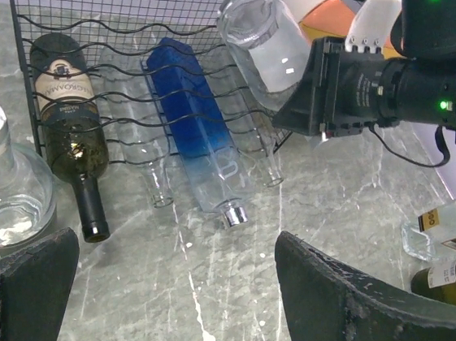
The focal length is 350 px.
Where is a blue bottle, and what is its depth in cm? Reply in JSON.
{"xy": [220, 183], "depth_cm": 45.6}
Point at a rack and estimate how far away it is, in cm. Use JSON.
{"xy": [132, 14], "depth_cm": 64.9}
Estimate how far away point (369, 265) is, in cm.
56.6
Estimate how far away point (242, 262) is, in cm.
49.7
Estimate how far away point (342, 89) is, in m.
0.345
